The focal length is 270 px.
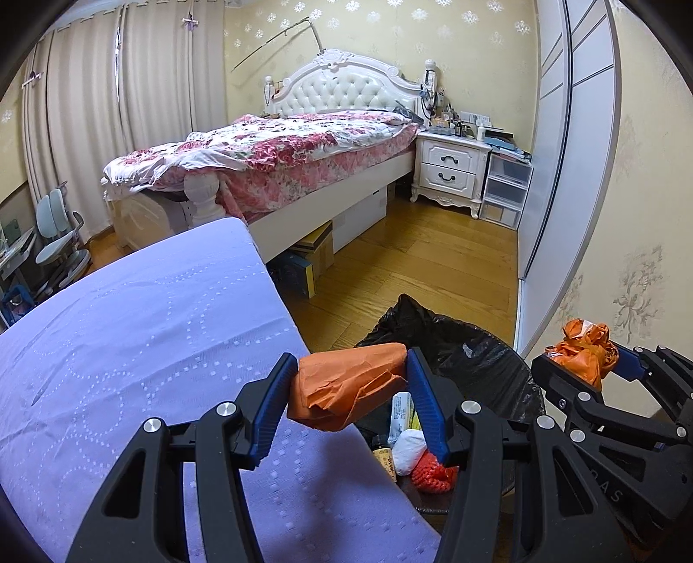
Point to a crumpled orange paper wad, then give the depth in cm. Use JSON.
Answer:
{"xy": [347, 388], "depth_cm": 9.6}

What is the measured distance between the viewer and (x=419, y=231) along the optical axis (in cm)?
155.8

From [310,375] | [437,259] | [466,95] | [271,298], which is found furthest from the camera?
[466,95]

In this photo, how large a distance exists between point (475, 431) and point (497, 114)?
2.310 meters

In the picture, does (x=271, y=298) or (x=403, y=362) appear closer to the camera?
(x=403, y=362)

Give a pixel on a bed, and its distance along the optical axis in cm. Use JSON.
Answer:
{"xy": [277, 147], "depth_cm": 71.4}

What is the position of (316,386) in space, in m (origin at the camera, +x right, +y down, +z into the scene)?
(-0.012, 0.037, 0.097)

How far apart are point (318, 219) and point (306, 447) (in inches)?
40.00

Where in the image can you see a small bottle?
[383, 459]

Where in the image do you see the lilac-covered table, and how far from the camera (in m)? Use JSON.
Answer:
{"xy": [130, 338], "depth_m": 0.182}

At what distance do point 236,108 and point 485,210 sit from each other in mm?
3080

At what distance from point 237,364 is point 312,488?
9.8cm

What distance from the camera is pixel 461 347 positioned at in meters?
0.365

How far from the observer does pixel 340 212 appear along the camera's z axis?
3.886ft

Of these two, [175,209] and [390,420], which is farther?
[175,209]

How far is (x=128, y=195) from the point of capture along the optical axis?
0.781 metres

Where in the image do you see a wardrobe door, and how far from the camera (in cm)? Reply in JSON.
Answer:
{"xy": [559, 173], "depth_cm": 79.0}

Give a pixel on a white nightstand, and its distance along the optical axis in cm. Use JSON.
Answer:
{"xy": [451, 167], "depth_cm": 159.4}

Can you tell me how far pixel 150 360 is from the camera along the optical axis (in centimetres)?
16.6

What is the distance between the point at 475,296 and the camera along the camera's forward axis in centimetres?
110.8

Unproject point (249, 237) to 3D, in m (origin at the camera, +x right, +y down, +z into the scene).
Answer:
(-0.123, -0.068, 0.310)

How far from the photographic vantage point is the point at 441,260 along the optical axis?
131.9 cm

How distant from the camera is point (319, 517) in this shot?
0.309 feet
